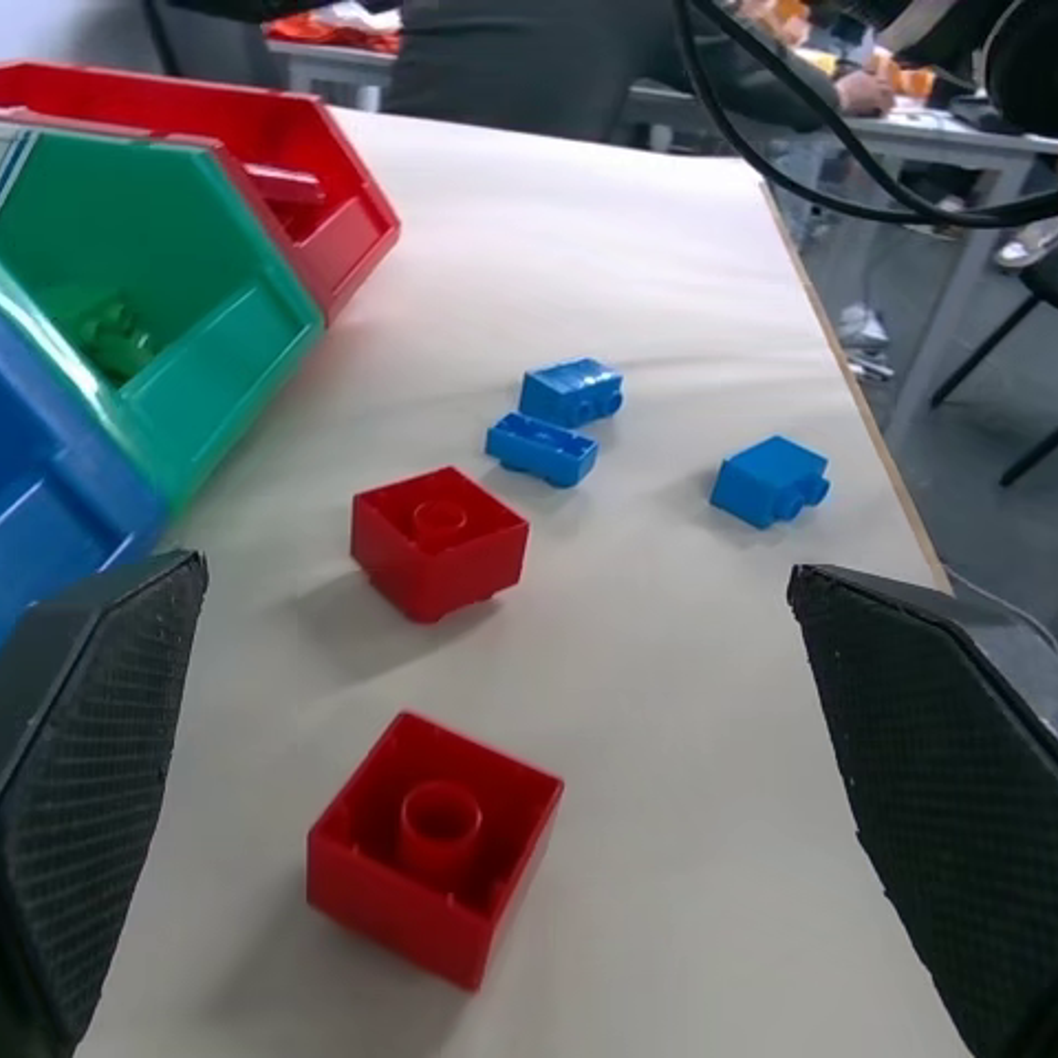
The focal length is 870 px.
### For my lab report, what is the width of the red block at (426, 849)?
about 0.033 m

